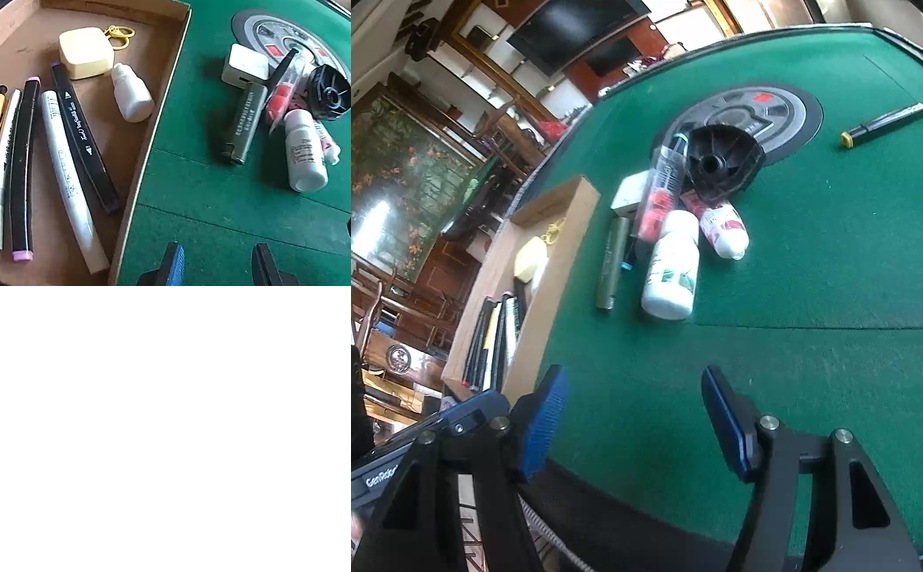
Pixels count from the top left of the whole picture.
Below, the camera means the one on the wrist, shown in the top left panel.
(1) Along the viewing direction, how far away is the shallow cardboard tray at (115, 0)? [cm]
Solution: Around 27.8 centimeters.
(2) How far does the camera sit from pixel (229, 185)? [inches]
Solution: The depth is 8.0 inches.
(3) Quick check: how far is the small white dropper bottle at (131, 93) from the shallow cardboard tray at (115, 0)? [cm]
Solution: I get 15.8 centimeters.
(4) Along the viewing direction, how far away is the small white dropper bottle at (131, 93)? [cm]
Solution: I'd estimate 19.6 centimeters.
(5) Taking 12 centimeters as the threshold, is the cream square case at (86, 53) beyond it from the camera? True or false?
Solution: true
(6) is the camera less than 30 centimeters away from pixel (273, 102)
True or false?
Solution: true
